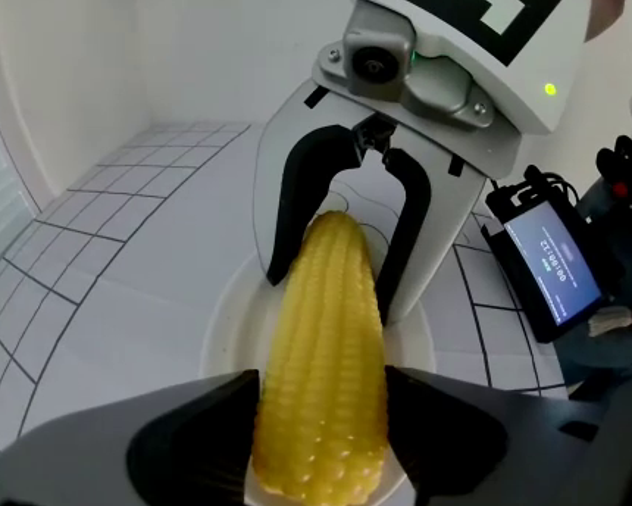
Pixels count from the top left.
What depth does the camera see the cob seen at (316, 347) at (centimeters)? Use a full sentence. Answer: Along the camera's viewing axis, the cob seen at (316, 347) is 7.8 cm out.
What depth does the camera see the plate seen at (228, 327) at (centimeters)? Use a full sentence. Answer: Along the camera's viewing axis, the plate seen at (228, 327) is 11.9 cm out.
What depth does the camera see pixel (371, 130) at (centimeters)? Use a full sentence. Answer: Along the camera's viewing axis, pixel (371, 130) is 11.6 cm out.
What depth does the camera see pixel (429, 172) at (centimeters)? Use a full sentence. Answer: Along the camera's viewing axis, pixel (429, 172) is 9.6 cm out.
